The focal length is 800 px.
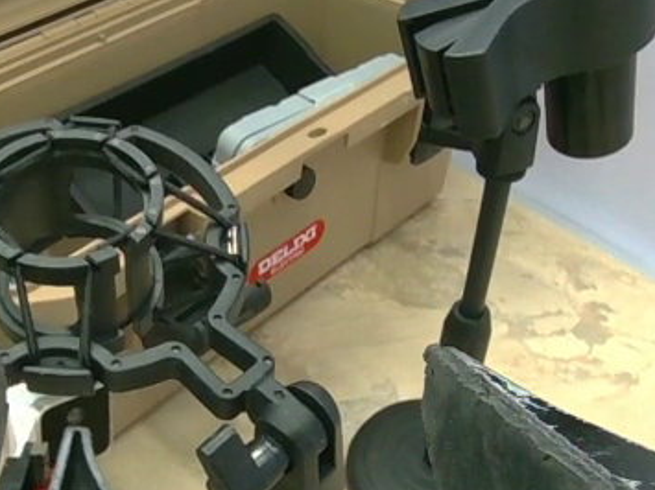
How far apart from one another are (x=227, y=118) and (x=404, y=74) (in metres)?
0.207

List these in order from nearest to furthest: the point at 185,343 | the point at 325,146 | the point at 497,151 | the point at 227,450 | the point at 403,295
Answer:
1. the point at 227,450
2. the point at 185,343
3. the point at 497,151
4. the point at 325,146
5. the point at 403,295

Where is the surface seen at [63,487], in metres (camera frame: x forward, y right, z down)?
(0.303, -0.104, 0.096)

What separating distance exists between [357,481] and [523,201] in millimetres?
346

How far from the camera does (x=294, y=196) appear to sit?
531 millimetres

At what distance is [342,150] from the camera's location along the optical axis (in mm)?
525

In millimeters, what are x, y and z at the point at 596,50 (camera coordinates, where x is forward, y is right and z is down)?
(321, 100, -73)

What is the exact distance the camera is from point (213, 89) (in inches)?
27.91

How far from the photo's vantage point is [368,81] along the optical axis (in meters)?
0.601

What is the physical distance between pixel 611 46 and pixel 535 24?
0.034m

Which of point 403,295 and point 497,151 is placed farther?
point 403,295

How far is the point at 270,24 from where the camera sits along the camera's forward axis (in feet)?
2.380

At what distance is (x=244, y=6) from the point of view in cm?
71.1

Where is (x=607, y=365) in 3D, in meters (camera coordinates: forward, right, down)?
(0.598, 0.196, 0.087)

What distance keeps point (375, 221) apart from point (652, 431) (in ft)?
0.815

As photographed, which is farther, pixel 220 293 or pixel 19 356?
pixel 220 293

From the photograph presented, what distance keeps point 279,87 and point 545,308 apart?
30.4 cm

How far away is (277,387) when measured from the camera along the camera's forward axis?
0.187m

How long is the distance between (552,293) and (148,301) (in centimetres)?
49.8

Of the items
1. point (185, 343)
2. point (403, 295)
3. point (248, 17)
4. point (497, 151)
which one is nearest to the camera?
point (185, 343)

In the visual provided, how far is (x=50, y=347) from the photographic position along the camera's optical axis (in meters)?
0.190

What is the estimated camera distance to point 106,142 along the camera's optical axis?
221mm

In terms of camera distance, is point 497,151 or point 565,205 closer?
point 497,151
